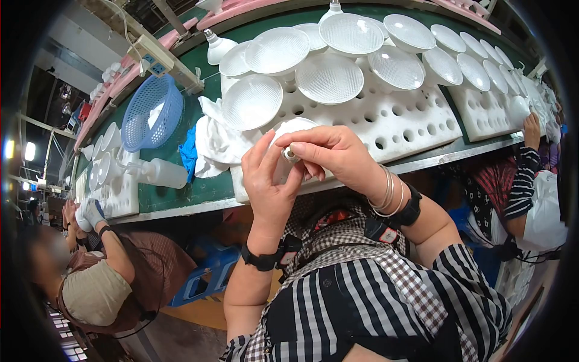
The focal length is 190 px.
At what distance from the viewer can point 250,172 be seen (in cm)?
25.8

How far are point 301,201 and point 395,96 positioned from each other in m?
0.48

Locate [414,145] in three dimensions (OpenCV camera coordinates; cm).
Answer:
(25.7, -7.2, 31.2)

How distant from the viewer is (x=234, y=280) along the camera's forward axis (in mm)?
290

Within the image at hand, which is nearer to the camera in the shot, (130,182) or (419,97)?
(419,97)

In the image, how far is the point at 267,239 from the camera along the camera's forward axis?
0.27 m

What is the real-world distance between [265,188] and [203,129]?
8.84 inches

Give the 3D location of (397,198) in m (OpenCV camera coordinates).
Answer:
(0.142, 0.023, 0.214)

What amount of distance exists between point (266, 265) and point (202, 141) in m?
0.27

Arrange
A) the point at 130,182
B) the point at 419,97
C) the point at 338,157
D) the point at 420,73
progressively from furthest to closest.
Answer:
the point at 130,182 → the point at 419,97 → the point at 420,73 → the point at 338,157

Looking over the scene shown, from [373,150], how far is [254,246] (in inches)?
10.79

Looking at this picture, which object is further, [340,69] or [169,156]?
[169,156]

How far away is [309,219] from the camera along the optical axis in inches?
24.06

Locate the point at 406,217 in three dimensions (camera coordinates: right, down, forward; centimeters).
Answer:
(16.8, 5.3, 22.4)

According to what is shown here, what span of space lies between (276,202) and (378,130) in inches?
9.93

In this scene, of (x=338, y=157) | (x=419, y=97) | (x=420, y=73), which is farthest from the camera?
(x=419, y=97)

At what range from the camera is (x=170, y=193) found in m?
0.45

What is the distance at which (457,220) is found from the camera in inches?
23.82

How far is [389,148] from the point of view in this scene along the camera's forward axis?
322 mm

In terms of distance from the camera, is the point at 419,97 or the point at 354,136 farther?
the point at 419,97

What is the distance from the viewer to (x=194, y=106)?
1.558 ft

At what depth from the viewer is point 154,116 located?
1.511 ft

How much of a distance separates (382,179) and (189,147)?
43.5 cm
